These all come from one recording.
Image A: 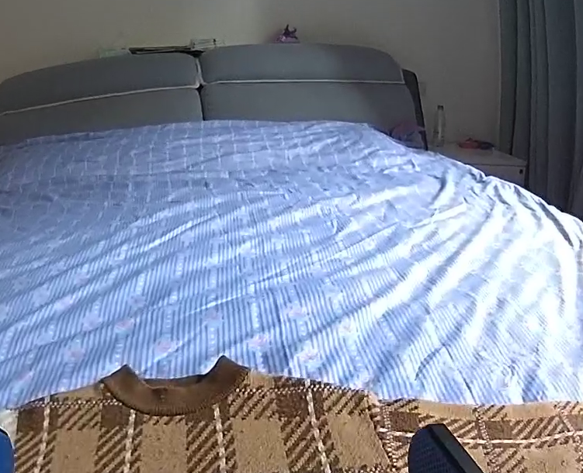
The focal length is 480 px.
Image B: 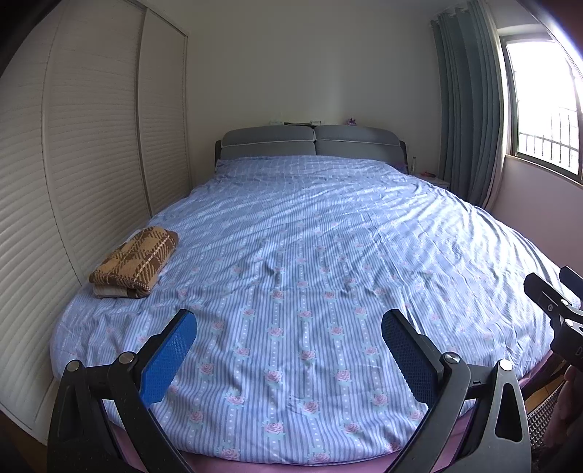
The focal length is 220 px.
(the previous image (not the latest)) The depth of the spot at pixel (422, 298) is 626 mm.
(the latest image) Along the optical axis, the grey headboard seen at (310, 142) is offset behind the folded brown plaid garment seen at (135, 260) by 1514 mm.
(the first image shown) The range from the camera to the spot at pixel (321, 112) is 1900 mm.
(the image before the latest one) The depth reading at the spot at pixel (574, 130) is 1867 mm.
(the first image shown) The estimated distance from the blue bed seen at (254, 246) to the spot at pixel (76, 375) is 394 mm.
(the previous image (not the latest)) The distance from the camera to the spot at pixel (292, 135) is 1585 mm.
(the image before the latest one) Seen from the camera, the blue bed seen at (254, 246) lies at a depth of 784 mm.
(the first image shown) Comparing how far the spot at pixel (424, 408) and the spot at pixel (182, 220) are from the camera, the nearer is the spot at pixel (424, 408).
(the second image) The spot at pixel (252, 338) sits 358 mm from the camera.
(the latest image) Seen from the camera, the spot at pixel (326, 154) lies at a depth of 1949 mm.
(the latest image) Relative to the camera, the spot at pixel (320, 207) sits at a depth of 863 mm.
